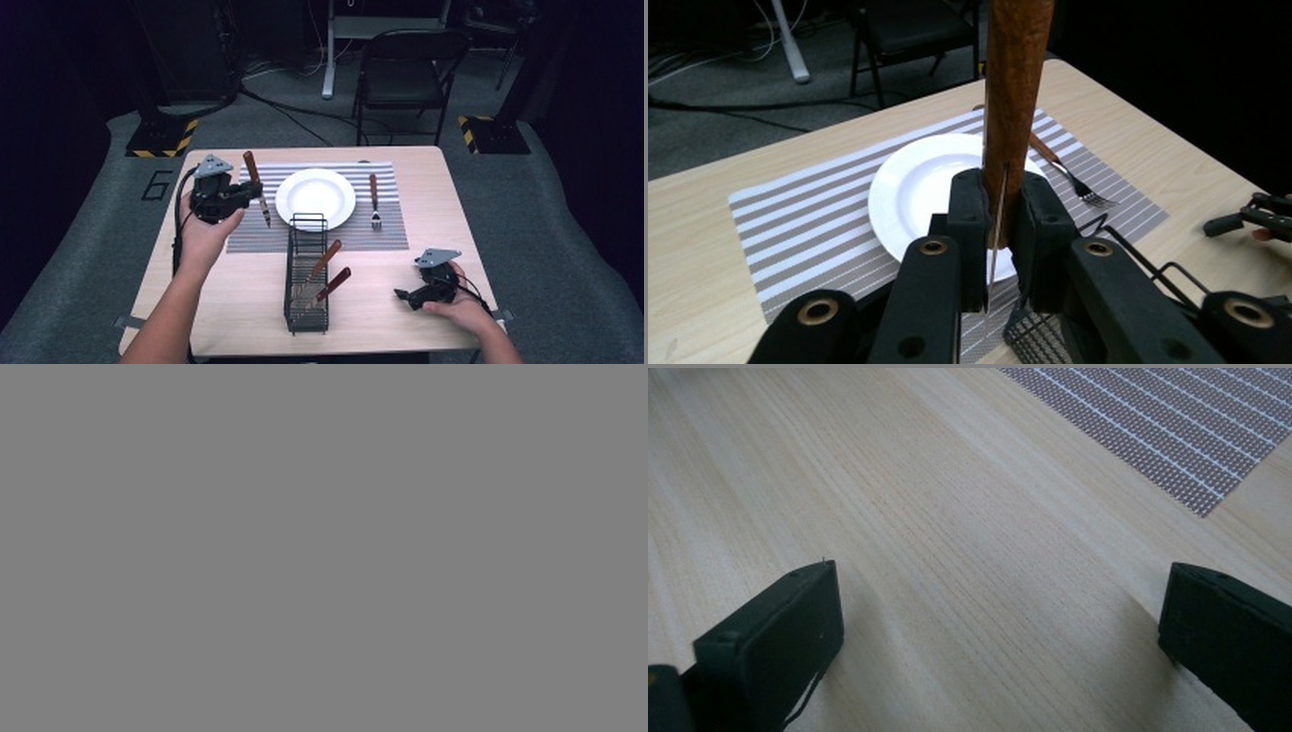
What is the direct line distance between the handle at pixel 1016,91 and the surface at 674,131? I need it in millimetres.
1779 mm
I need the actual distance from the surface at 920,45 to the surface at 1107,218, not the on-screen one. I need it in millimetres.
955 mm
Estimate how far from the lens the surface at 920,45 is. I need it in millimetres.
1133 mm
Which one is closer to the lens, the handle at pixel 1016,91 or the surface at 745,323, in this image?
the handle at pixel 1016,91
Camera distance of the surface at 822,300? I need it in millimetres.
60 mm
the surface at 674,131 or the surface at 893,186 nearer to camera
the surface at 893,186
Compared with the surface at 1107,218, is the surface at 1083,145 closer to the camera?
no
